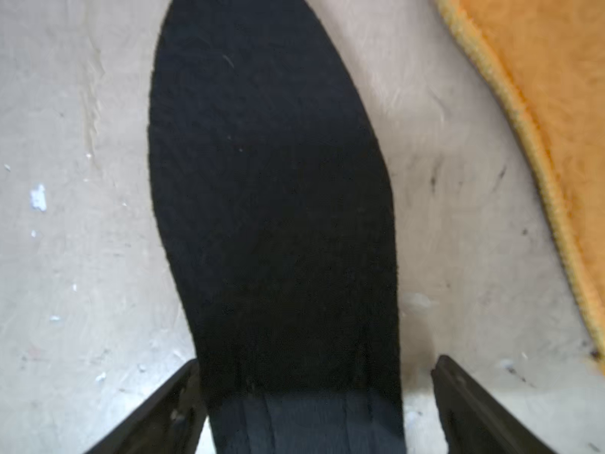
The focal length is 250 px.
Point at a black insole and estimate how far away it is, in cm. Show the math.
Pixel: (272, 191)
Opposite edges: (158, 227), (393, 214)
Apparent size = √((393 - 158)² + (227 - 214)²) = 235 px
Actual size ≈ 8.2 cm
Depth = focal length × actual size / apparent size = 250 × 8.2 / 235 = 8.7 cm
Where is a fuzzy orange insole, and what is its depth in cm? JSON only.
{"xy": [579, 63], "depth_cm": 8.1}
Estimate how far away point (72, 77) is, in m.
0.09
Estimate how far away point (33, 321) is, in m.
0.10
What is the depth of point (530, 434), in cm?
6.1
